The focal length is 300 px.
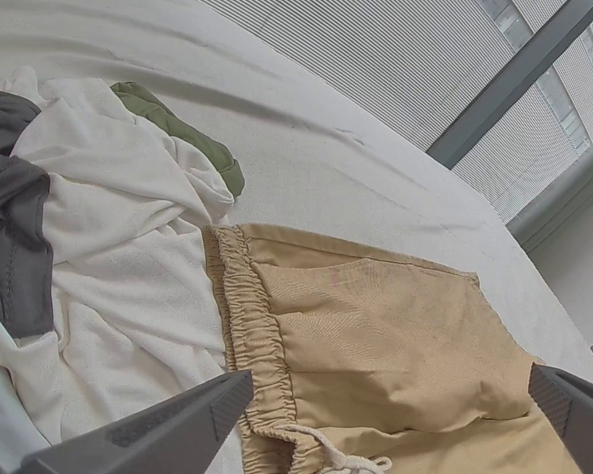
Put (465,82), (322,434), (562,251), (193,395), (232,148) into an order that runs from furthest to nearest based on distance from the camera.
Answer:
(562,251) → (465,82) → (232,148) → (322,434) → (193,395)

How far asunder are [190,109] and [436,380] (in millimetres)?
396

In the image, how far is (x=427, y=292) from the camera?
0.359m

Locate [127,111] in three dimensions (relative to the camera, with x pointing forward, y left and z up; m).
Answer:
(0.242, 0.153, 0.105)

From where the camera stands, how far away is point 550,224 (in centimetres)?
141.1

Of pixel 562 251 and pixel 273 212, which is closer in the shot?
pixel 273 212

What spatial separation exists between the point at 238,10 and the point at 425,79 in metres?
0.796

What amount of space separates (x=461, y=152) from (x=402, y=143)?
1.460 ft

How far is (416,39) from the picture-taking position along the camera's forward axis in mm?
970

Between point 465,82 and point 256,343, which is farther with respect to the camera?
point 465,82

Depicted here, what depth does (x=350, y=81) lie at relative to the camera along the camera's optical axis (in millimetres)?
1091

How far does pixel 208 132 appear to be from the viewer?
346 millimetres

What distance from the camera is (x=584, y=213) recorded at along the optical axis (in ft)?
4.320

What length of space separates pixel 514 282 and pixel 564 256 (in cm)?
136.8

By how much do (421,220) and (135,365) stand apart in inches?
20.64

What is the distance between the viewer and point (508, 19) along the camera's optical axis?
2.831 feet

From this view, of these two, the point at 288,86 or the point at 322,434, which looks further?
the point at 288,86

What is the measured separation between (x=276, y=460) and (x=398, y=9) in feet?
4.229

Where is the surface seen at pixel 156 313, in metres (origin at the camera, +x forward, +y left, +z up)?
(0.148, 0.071, -0.038)

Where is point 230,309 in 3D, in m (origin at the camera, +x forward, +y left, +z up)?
(0.180, 0.040, -0.043)

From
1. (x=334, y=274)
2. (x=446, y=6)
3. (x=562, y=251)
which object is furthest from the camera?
(x=562, y=251)

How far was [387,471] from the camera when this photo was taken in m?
0.171

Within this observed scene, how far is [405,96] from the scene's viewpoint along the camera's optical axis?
113.9 centimetres
